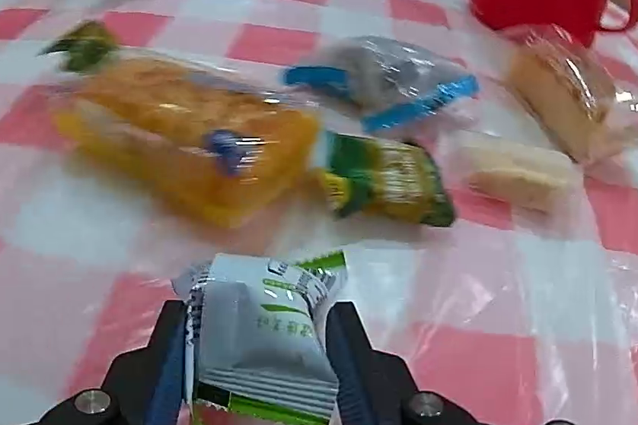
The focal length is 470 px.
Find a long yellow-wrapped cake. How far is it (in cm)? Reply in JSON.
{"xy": [189, 141], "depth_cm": 16.4}
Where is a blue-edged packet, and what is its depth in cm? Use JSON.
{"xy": [387, 84], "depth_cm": 22.5}
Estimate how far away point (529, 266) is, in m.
0.176
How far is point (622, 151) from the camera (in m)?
0.224
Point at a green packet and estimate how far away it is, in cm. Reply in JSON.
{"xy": [387, 186], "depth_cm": 18.0}
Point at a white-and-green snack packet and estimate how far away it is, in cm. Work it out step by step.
Location: (265, 346)
Opposite edges: (192, 342), (323, 342)
Size in the image = 323 − 192 = 131 px
Physical size ≈ 3.0 cm
Distance from the camera = focal length × physical size / size in the image = 470 × 3.0 / 131 = 10.8 cm
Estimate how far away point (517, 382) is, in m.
0.138
